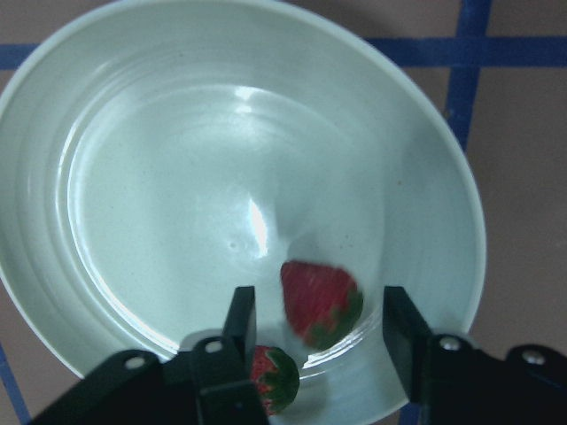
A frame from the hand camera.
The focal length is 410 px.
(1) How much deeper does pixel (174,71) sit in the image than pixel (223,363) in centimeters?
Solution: ~4.8 centimetres
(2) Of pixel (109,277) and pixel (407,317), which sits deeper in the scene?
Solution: pixel (109,277)
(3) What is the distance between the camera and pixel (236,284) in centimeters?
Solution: ~19.3 centimetres
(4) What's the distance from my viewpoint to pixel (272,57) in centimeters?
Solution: ~14.0 centimetres
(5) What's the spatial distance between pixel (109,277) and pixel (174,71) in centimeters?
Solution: ~10.5 centimetres
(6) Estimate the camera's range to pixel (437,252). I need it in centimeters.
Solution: ~16.0 centimetres
